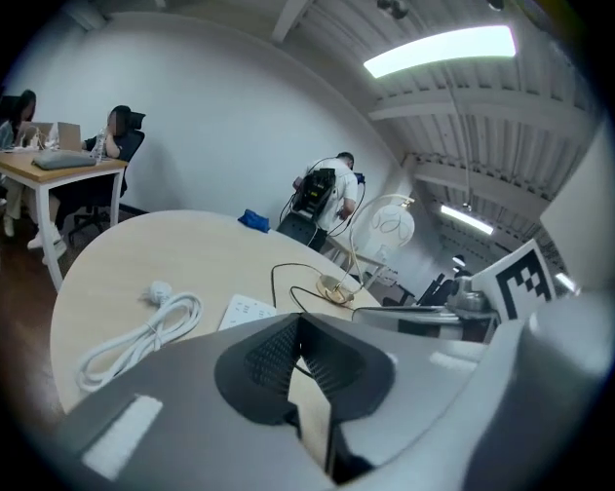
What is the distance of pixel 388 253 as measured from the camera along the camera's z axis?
309.1 centimetres

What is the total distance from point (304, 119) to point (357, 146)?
2.631ft

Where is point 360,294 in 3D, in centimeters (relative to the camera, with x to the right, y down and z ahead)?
(22.7, 21.2, 59.7)

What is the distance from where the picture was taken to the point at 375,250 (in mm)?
2566

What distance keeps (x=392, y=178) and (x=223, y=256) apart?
2.768 meters

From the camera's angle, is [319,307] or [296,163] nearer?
[319,307]

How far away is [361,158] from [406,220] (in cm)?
192.6

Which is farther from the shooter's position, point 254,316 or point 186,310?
point 254,316

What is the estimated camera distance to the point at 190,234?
358mm

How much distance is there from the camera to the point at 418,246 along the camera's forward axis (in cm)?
366.0

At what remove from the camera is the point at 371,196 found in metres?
2.186

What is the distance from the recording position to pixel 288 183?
1587mm

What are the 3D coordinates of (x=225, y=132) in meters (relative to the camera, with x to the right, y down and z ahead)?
(-0.780, -1.085, 1.083)

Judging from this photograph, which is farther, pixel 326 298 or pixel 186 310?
pixel 326 298

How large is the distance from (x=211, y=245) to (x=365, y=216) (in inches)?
95.10

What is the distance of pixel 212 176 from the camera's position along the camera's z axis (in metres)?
1.229

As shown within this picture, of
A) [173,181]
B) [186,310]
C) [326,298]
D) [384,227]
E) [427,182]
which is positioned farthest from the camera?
[427,182]

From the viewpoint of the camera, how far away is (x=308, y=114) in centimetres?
128.5

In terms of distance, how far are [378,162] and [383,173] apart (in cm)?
22.7

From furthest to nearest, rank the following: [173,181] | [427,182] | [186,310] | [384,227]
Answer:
[427,182], [173,181], [384,227], [186,310]

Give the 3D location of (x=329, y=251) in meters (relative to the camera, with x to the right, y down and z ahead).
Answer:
(0.376, 0.106, 2.446)

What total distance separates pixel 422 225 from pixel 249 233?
167.33 inches

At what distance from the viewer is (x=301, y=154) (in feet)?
4.882
